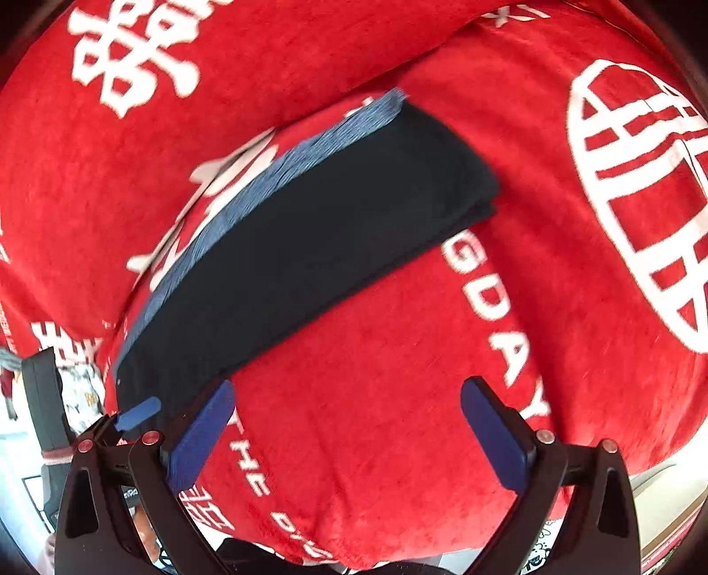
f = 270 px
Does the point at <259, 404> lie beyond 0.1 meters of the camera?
yes
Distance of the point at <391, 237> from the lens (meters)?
Around 0.211 meters.
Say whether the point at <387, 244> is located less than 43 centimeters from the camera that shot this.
yes
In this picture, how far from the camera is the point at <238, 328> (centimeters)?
I'd say 25.5 centimeters.
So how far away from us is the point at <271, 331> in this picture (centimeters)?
About 24.2 centimeters.
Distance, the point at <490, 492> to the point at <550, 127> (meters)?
Close to 0.322 meters.
